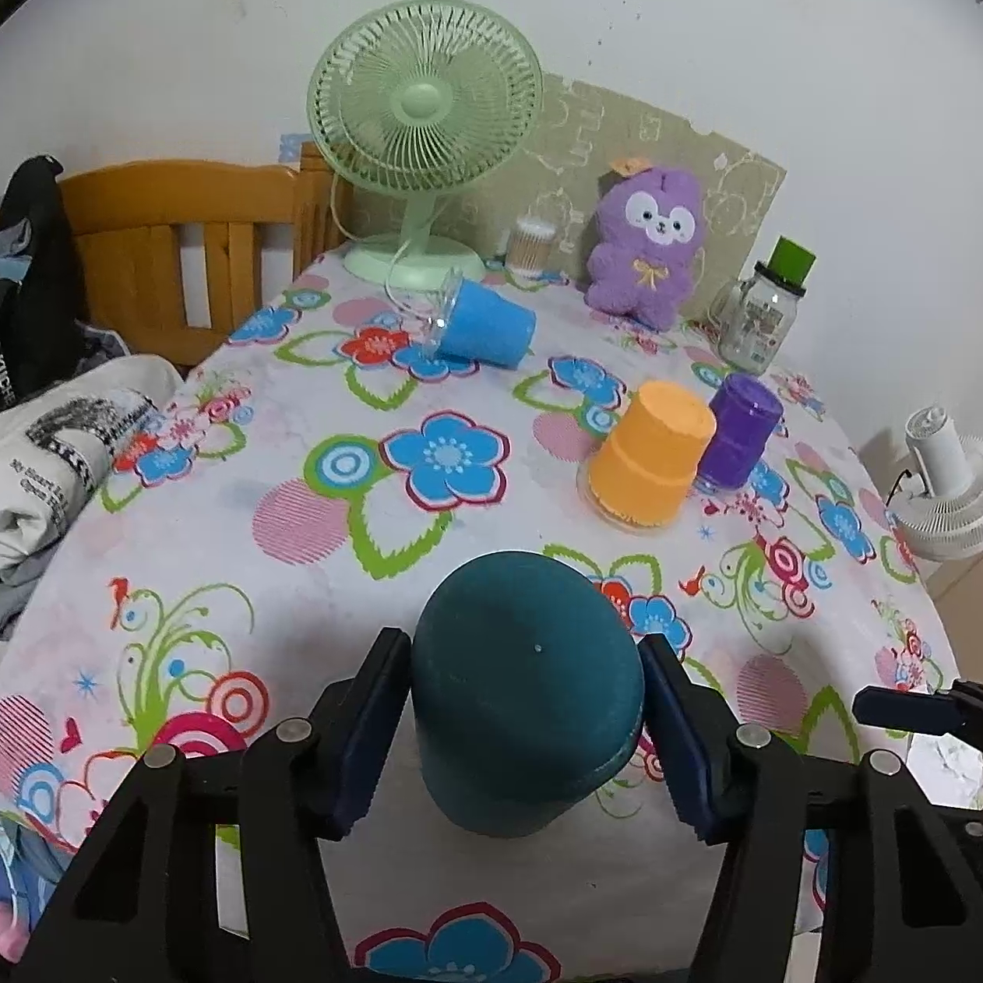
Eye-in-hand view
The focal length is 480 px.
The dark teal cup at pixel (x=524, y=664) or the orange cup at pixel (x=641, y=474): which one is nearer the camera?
The dark teal cup.

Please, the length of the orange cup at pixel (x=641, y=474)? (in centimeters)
Probably 9.2 centimeters.

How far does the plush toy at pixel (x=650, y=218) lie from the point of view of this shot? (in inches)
Depth: 19.0 inches.

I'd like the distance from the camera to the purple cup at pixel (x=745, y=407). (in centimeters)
The depth is 31.5 centimeters.

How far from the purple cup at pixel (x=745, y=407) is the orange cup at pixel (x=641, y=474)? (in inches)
~4.5 inches

